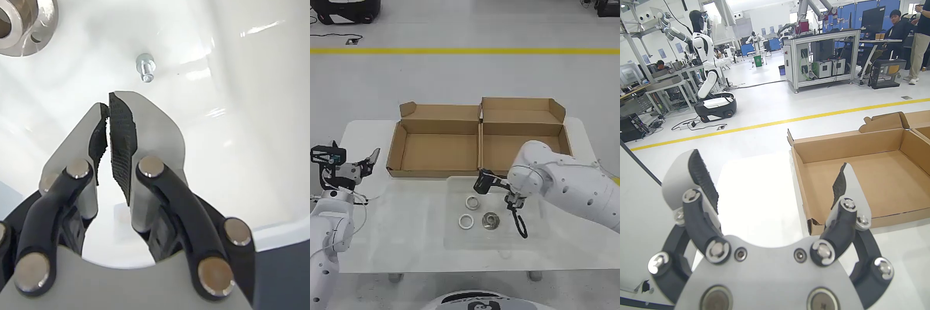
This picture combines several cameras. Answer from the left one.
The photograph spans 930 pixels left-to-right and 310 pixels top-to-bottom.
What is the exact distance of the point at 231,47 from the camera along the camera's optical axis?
0.512ft

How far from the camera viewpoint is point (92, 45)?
5.62 inches

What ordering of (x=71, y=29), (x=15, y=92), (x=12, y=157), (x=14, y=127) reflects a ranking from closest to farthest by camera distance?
(x=71, y=29)
(x=15, y=92)
(x=14, y=127)
(x=12, y=157)

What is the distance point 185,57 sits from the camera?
0.159 m

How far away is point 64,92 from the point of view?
0.554ft

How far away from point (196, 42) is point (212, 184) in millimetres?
174

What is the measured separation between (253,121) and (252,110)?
0.037 feet

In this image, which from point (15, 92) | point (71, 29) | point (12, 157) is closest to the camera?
point (71, 29)

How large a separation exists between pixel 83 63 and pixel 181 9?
7.2 cm

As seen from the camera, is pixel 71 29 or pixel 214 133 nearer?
pixel 71 29

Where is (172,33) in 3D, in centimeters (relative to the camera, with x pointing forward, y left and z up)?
(14.3, -1.0, 7.5)

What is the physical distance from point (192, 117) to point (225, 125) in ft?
0.104

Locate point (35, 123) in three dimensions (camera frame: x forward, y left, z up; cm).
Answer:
(18.9, 9.9, 2.4)

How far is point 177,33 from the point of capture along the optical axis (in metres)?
0.144

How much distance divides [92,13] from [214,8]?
7.3 cm

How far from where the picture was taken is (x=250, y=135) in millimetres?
225

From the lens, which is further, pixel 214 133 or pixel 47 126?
pixel 214 133

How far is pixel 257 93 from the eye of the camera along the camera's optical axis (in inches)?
7.39

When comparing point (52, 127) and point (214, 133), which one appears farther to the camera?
point (214, 133)

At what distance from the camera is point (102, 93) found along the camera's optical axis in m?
0.174

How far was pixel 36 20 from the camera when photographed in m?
0.121

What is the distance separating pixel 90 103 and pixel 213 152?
0.127 meters

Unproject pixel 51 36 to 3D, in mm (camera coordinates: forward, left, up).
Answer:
(131, 63, 70)
